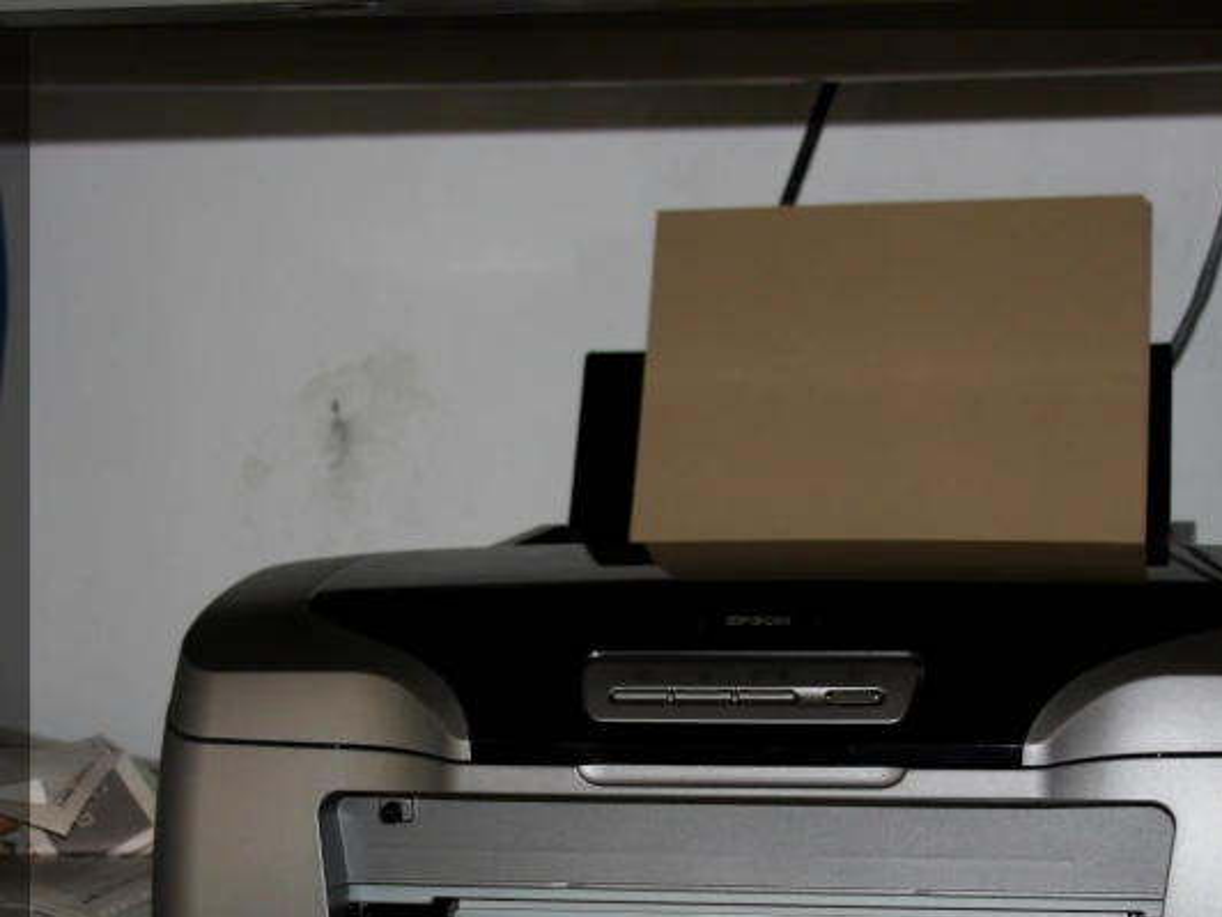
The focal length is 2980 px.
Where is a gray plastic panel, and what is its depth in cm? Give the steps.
Position in the image: (759, 844)
Endpoints: (331, 837), (1165, 851)
Size in the image = √((1165 − 331)² + (851 − 837)²) = 834 px
Physical size ≈ 30.4 cm
Depth = focal length × physical size / size in the image = 2980 × 30.4 / 834 = 108.6 cm
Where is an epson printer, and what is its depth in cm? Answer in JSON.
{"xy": [867, 817], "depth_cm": 108.2}
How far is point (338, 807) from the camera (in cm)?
110.0
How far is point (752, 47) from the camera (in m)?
1.258
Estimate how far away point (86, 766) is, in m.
1.285
